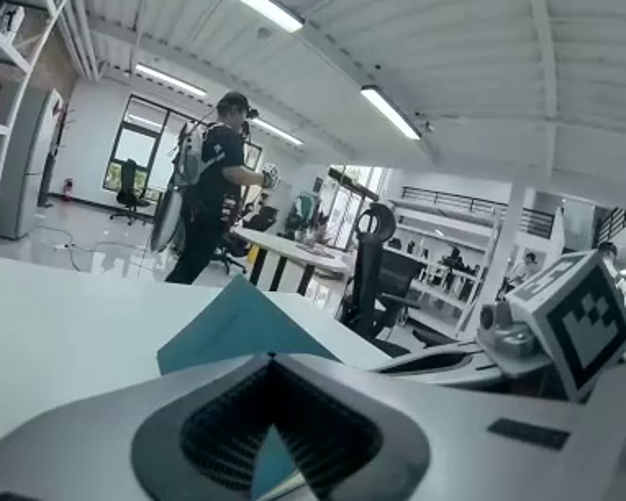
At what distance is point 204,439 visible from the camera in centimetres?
6.3

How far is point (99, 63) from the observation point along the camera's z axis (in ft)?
9.13

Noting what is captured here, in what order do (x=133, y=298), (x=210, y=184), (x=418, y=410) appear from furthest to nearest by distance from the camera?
1. (x=210, y=184)
2. (x=133, y=298)
3. (x=418, y=410)

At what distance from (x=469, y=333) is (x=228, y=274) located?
3479 millimetres

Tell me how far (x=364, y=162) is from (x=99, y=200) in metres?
5.12

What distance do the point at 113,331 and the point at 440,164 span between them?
4690 mm

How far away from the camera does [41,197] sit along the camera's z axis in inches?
91.19

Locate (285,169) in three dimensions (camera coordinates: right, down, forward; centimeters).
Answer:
(-49.9, -158.1, 463.5)

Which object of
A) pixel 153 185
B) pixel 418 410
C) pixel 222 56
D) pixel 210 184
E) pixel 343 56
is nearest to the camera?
pixel 418 410

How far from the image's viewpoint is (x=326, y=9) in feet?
5.46

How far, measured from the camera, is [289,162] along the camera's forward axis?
4.60 meters

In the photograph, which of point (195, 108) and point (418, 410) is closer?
point (418, 410)

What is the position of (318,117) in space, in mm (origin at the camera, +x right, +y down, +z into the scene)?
(157, -2318, 3997)

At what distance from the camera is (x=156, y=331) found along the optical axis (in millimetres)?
316

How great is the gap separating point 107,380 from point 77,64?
17.423 feet

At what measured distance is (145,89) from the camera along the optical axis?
3.45m

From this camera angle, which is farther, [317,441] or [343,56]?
[343,56]

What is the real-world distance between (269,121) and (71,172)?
389.5 cm

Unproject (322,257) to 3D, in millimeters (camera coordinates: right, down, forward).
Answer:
(74, 60, 2013)

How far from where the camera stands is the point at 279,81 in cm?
311.3

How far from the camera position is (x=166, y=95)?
3.73m

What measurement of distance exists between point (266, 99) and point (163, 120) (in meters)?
2.13

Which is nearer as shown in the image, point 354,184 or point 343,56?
point 343,56
